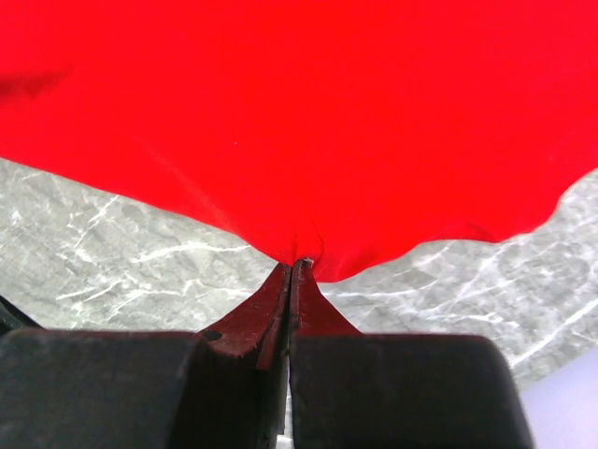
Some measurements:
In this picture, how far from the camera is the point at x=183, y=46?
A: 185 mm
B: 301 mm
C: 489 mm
A
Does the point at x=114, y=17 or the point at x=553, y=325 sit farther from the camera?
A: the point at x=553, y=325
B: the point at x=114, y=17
A
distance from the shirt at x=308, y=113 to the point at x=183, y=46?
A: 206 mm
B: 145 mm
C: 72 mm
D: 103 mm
C
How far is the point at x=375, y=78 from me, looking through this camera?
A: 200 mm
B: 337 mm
A
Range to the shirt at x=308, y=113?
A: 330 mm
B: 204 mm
B
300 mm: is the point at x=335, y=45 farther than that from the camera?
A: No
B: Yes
A
